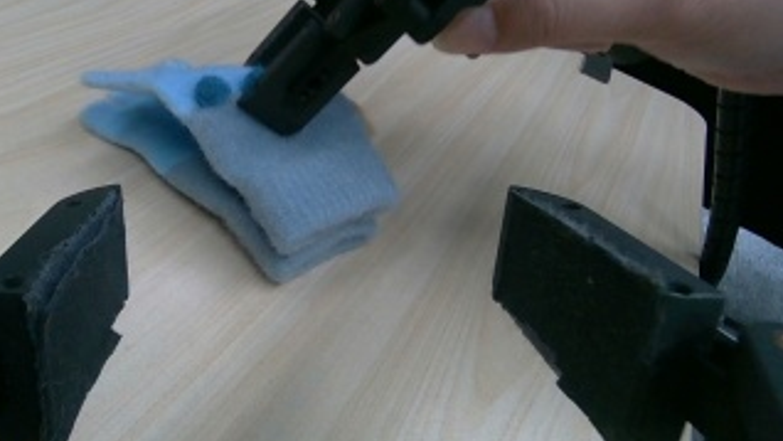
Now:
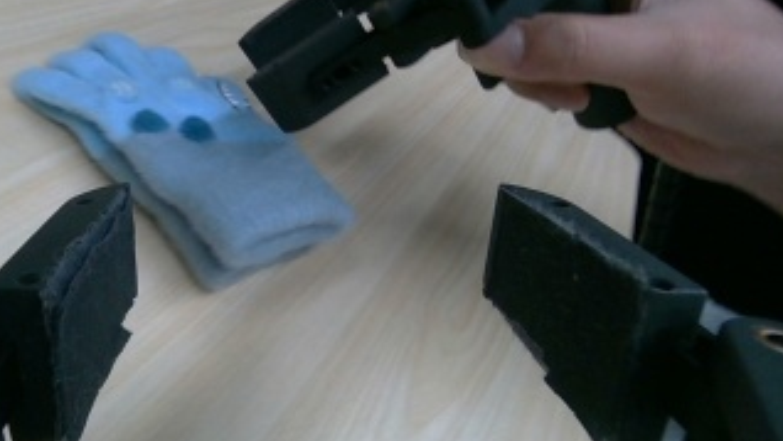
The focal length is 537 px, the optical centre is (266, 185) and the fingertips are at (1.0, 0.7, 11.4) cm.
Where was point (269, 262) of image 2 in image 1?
[329, 253]
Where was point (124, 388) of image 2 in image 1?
[190, 391]
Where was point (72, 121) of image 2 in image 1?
[137, 138]
